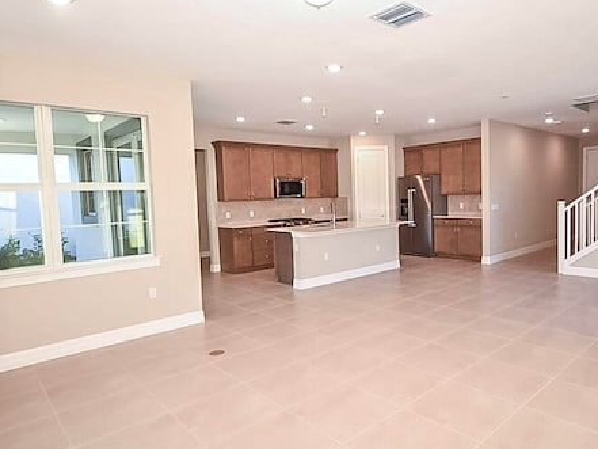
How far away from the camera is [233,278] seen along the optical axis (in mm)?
7294

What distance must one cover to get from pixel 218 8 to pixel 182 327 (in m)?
3.18

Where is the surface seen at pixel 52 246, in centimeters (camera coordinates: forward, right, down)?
(403, -221, 20)

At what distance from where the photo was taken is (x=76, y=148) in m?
4.20

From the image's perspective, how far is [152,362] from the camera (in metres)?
3.71

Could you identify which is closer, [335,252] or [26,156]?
[26,156]

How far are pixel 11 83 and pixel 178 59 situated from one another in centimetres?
135

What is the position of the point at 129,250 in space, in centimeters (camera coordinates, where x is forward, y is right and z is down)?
(450, -172, 27)

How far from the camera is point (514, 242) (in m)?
8.02

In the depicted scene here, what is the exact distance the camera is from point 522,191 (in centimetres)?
809

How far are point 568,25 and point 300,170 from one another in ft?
19.8

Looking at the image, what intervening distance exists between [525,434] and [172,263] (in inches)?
142

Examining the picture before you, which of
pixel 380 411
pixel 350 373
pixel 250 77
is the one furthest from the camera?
pixel 250 77

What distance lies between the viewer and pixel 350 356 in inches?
140

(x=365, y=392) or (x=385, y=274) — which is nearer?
(x=365, y=392)

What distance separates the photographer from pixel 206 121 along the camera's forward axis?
743 centimetres

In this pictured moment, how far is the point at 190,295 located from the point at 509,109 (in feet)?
18.0

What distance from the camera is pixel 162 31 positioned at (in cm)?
330

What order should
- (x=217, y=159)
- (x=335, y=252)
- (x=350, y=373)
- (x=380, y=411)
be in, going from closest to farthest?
(x=380, y=411)
(x=350, y=373)
(x=335, y=252)
(x=217, y=159)

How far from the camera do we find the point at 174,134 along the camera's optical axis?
4.54 m

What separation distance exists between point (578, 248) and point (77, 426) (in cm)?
715

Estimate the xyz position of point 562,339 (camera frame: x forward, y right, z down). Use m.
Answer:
(3.58, 2.40, 1.05)

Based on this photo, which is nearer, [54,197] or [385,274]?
[54,197]
